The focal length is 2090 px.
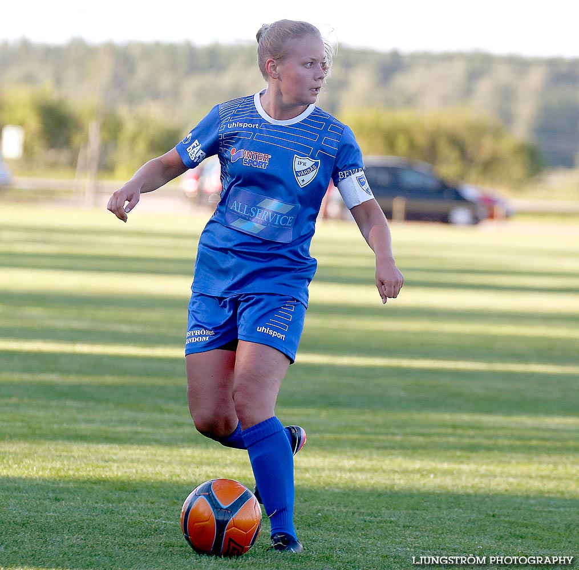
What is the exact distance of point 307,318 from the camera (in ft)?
86.4

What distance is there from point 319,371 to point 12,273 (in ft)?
46.3

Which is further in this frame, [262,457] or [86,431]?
[86,431]

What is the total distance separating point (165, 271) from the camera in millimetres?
36187

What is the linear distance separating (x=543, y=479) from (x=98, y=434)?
265cm

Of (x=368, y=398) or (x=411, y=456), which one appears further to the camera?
(x=368, y=398)

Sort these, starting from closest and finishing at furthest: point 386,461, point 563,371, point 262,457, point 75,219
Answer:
point 262,457, point 386,461, point 563,371, point 75,219

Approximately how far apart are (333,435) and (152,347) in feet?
22.5

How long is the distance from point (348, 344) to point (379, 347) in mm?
349

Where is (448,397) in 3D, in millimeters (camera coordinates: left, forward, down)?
(-1287, 16875, 907)

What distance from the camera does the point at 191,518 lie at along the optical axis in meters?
8.07

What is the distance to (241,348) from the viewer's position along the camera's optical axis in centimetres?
829

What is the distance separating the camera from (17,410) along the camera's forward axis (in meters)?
13.4

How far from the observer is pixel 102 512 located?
29.5 feet

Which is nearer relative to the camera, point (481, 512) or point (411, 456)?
point (481, 512)

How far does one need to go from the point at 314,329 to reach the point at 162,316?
1.86 metres

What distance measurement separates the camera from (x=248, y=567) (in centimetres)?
765

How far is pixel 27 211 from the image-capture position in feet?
230

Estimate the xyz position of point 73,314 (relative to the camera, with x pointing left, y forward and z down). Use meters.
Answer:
(2.48, 23.91, 0.34)

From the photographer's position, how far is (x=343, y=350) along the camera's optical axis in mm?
21437

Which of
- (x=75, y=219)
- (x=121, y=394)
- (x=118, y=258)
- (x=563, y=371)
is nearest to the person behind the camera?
(x=121, y=394)

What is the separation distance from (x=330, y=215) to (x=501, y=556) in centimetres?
6517

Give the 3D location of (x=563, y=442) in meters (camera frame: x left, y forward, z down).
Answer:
(-1.82, 13.89, 1.05)
